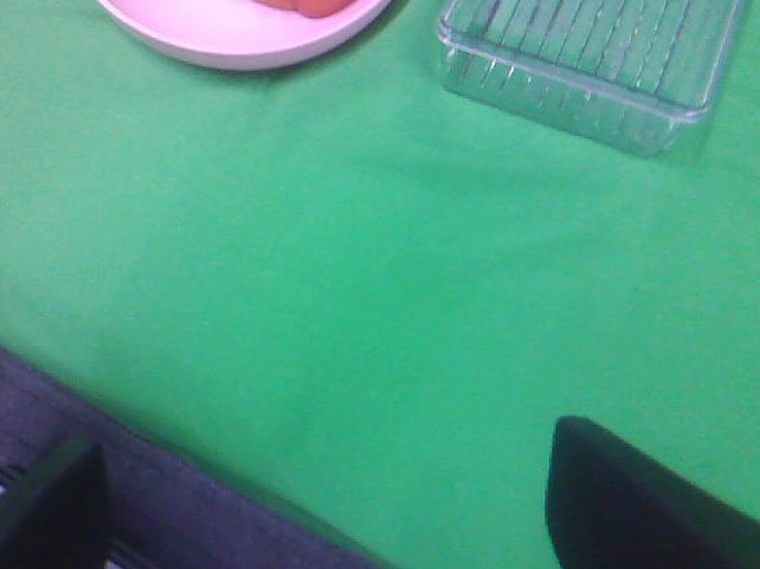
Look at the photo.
To point right at the plate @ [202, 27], I need to shift 59 millimetres to the left and 74 millimetres up.
From the lens, the plate is about 405 millimetres away.
